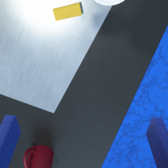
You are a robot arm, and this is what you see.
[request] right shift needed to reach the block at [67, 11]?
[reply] no
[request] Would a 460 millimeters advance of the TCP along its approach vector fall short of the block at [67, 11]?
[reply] no
